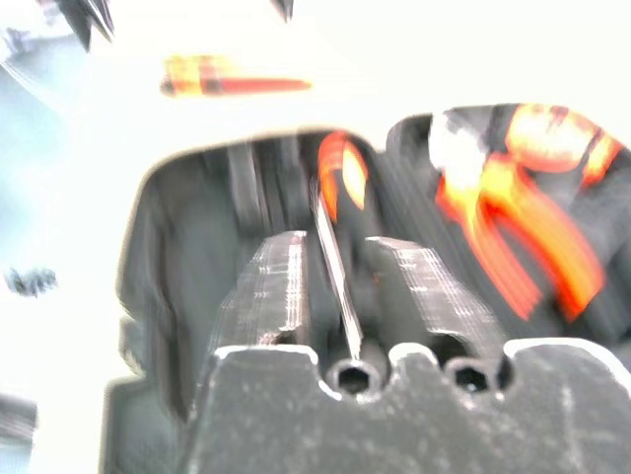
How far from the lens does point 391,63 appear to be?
0.341m

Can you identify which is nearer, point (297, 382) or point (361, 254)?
point (297, 382)

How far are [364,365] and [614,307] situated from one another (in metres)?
0.162

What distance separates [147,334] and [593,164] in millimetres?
244

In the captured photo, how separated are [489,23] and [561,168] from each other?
0.790 feet

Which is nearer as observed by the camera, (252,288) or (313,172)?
(252,288)

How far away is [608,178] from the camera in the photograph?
0.213 meters

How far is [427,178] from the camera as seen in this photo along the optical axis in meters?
0.213

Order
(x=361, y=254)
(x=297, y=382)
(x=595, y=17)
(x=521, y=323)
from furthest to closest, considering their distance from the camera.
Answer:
(x=595, y=17), (x=361, y=254), (x=521, y=323), (x=297, y=382)

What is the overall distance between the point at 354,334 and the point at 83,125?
0.866 ft

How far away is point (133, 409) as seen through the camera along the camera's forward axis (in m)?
0.144

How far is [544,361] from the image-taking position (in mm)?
55

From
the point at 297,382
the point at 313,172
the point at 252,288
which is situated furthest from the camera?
the point at 313,172

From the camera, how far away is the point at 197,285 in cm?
19.9

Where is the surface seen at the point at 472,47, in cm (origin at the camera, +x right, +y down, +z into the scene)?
(14.3, -16.7, 35.5)

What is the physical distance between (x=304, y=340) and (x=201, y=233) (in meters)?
0.163

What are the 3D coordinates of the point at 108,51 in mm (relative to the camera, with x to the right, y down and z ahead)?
(-192, -169, 366)

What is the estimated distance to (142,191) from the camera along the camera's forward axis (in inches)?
8.39

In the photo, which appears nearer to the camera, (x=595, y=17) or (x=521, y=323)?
(x=521, y=323)

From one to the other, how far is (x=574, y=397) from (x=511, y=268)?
145mm

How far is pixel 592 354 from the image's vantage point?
0.186 feet

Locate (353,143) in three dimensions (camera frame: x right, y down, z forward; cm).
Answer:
(2.4, -5.4, 23.7)

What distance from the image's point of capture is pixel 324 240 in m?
0.197
